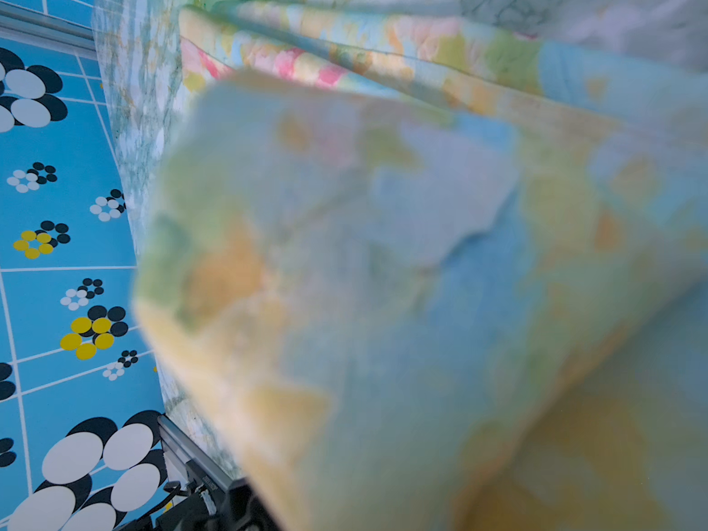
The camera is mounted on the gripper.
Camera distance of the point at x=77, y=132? Around 62.4 cm
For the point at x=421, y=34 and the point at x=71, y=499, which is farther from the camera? The point at x=71, y=499
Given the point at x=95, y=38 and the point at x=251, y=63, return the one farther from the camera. The point at x=95, y=38
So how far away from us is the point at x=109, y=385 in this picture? Around 62.5 cm
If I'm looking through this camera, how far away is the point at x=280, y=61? Around 17.7 cm
